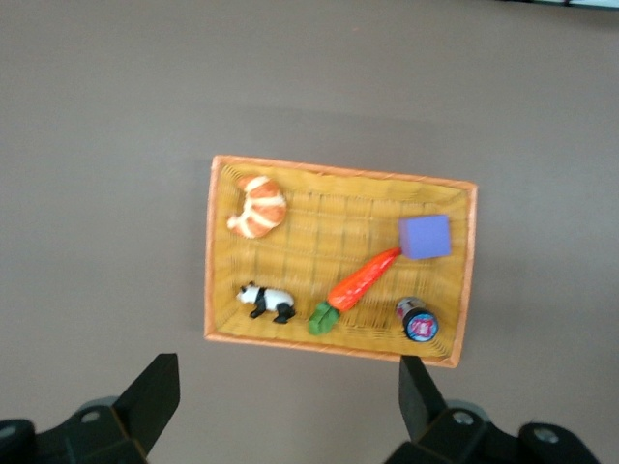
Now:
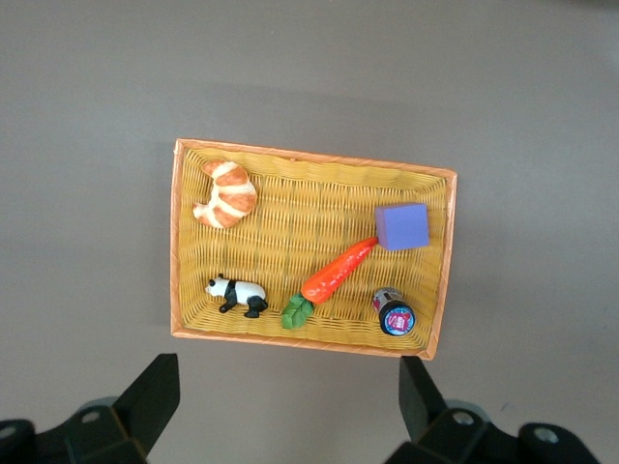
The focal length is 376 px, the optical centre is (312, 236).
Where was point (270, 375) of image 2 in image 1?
[296, 381]
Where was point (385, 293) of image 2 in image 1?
[408, 301]
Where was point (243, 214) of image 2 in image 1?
[273, 224]
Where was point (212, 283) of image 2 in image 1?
[243, 290]
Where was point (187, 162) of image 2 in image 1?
[222, 177]
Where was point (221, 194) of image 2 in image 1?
[253, 206]
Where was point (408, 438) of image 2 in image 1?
on the gripper
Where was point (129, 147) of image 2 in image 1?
[170, 164]
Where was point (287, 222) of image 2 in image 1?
[315, 233]
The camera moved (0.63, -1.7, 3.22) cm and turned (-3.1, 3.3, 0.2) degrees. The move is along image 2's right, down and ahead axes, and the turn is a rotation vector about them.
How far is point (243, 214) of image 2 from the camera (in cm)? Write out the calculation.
In image 1: (273, 224)
Lens distortion: small
Corrected for the turn = (273, 224) rotated by (3.1, -3.3, -0.2) degrees = (251, 204)
Disparity in y = 204 - 214 = -10 px
Pixels from centre = 204 - 236 = -32 px
Depth = (focal length * move down - pixels from centre * move ahead) / disparity = (376 * (-1.7) - (-32) * 3.22) / (-10) = (-639.2 - (-103.04)) / (-10) = -536.16 / (-10) = 53.6 cm
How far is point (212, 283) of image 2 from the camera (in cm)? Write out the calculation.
In image 1: (243, 290)
Lens distortion: small
Corrected for the turn = (243, 290) rotated by (3.1, -3.3, -0.2) degrees = (221, 270)
Disparity in y = 270 - 283 = -13 px
Pixels from centre = 270 - 236 = 34 px
Depth = (focal length * move down - pixels from centre * move ahead) / disparity = (376 * (-1.7) - 34 * 3.22) / (-13) = (-639.2 - 109.48) / (-13) = -748.68 / (-13) = 57.6 cm
